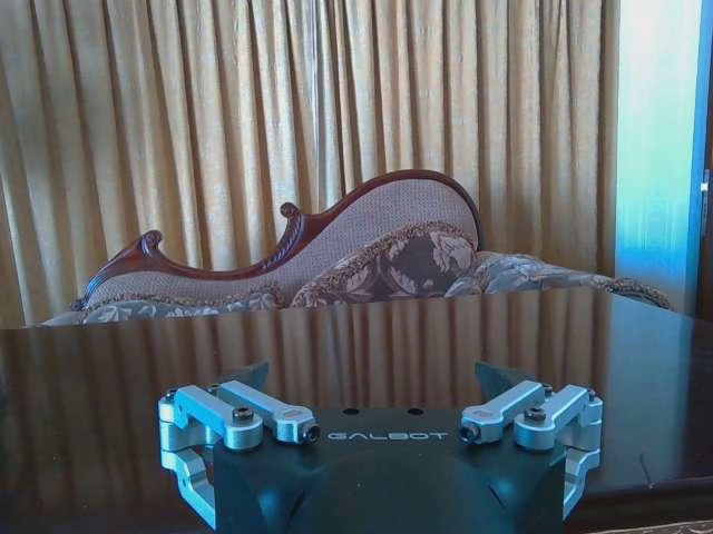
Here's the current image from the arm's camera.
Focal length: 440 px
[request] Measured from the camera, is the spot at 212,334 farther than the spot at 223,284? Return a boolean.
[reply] false
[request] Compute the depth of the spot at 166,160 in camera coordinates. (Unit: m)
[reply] 2.23 metres
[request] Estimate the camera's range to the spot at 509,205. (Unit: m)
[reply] 2.44 metres
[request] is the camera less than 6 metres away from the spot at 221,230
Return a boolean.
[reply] true
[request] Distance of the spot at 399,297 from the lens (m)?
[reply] 1.54 metres
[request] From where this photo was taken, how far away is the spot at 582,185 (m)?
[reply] 2.44 metres
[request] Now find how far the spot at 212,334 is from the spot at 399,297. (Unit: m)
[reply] 1.06 metres
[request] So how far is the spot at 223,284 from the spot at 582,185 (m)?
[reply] 2.01 metres
